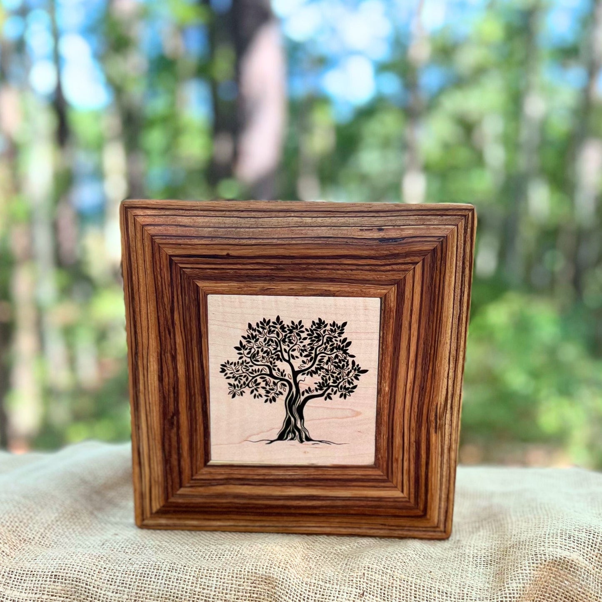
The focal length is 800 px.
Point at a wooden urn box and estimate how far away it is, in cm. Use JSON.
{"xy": [297, 364], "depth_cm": 49.0}
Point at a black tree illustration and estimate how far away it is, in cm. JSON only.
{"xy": [293, 368], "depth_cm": 49.1}
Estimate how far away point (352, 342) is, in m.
0.487
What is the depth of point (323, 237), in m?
0.475
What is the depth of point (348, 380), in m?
0.491
